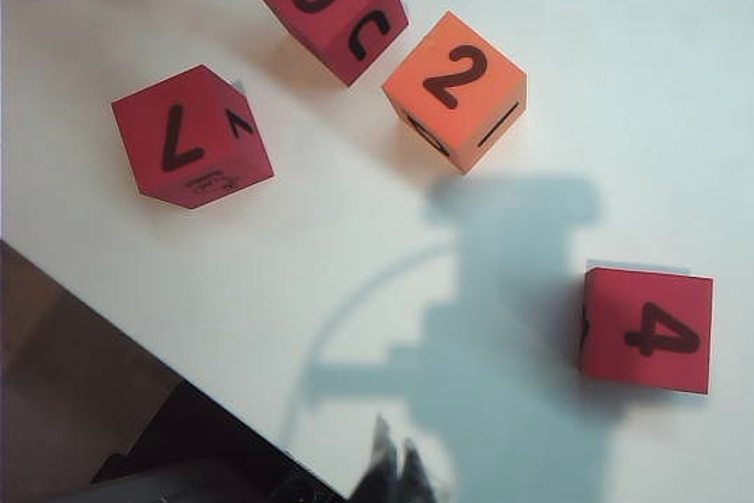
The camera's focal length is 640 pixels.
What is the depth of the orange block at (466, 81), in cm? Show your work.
Actual size ≈ 5.4 cm
Endpoints: (421, 134), (495, 49)
Size in pixels = √((495 - 421)² + (134 - 49)²) = 113 px
Depth = focal length · actual size / size in pixels = 640 · 5.4 / 113 = 30.6 cm
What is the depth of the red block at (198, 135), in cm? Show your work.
Actual size ≈ 6.7 cm
Endpoints: (131, 162), (251, 115)
Size in pixels = √((251 - 131)² + (162 - 115)²) = 129 px
Depth = focal length · actual size / size in pixels = 640 · 6.7 / 129 = 33.2 cm
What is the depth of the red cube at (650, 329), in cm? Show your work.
Actual size ≈ 5.3 cm
Endpoints: (584, 324), (710, 335)
Size in pixels = √((710 - 584)² + (335 - 324)²) = 126 px
Depth = focal length · actual size / size in pixels = 640 · 5.3 / 126 = 26.9 cm
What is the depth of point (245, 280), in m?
0.351
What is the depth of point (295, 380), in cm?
34.0
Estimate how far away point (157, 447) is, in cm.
94.8
